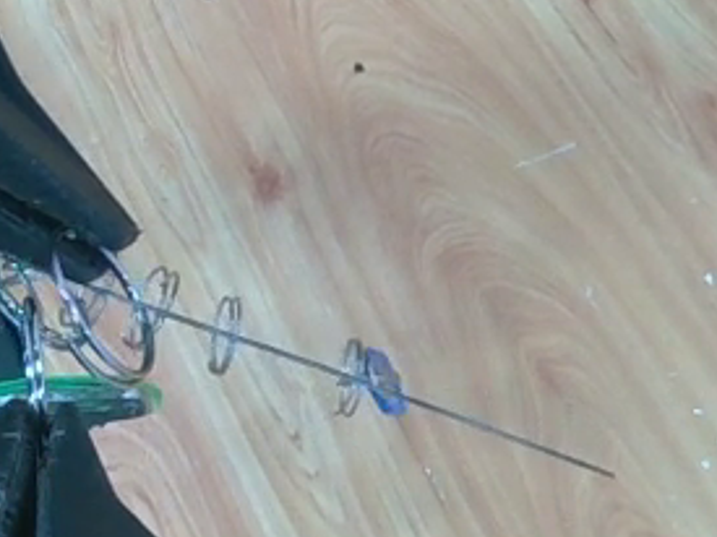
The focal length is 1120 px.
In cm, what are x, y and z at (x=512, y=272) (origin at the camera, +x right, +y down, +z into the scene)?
(5.4, 0.1, 44.0)

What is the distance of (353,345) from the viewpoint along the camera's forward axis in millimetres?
437

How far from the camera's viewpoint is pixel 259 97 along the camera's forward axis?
0.460 m

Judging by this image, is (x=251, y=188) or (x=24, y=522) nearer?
(x=24, y=522)

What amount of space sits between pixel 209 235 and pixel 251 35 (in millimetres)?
86

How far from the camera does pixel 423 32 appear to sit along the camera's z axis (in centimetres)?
46.2

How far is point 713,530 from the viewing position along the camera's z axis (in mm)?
417

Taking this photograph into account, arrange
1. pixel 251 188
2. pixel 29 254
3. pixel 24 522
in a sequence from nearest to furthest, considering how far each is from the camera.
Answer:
1. pixel 24 522
2. pixel 29 254
3. pixel 251 188

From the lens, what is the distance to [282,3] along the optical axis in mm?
468

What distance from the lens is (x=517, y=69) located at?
1.501 feet

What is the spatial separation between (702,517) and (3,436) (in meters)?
0.341

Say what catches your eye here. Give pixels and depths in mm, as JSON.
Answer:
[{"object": "blue key", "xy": [374, 379], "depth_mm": 434}]

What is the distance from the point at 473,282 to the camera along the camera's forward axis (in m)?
0.440

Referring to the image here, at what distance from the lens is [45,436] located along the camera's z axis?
12.4 cm

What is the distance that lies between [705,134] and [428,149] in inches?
3.81

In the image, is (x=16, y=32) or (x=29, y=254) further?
(x=16, y=32)

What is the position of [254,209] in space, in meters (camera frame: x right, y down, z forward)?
(-0.042, -0.023, 0.450)
